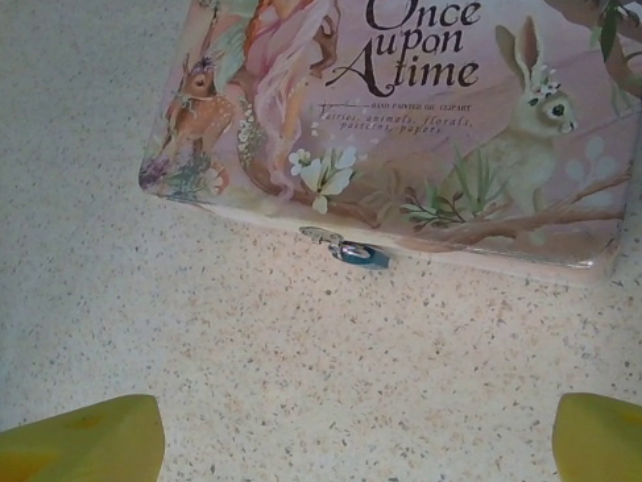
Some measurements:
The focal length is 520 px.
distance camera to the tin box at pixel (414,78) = 22 centimetres
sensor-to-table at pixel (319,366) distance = 31 centimetres
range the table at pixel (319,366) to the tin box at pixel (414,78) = 18 centimetres
